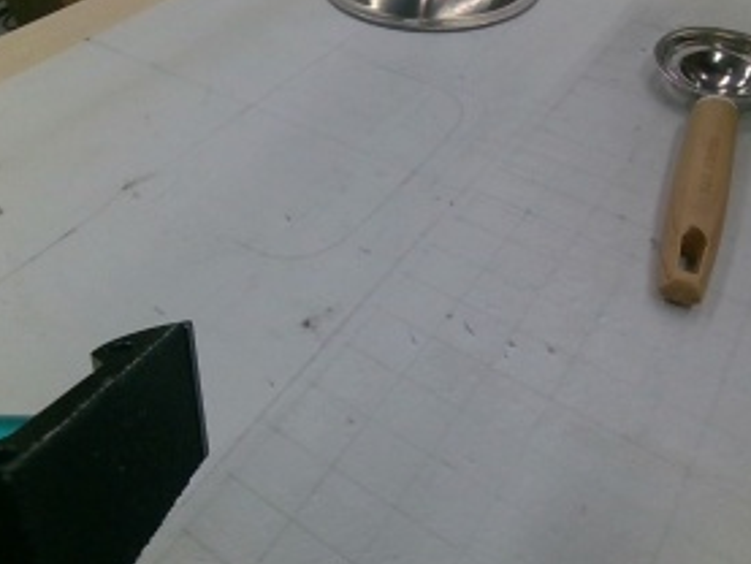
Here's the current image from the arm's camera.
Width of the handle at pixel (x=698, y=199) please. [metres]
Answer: My estimate is 0.022 metres.
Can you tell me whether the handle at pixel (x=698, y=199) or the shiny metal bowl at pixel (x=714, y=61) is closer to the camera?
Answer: The handle is in front.
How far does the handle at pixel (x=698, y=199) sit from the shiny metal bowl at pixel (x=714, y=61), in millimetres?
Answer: Roughly 132 millimetres.
